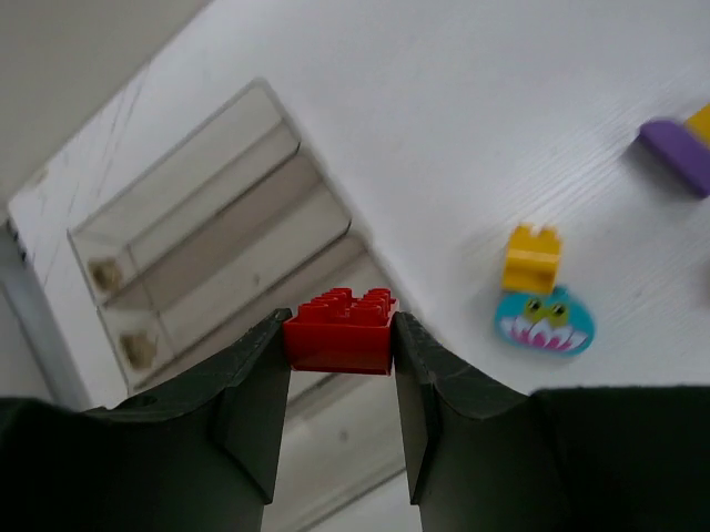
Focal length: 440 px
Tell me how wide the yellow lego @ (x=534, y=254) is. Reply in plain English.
From the image, the width of the yellow lego @ (x=534, y=254) is estimated at 1.2 in.
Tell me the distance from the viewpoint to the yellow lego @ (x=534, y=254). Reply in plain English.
The distance between the lens and the yellow lego @ (x=534, y=254) is 10.6 in.
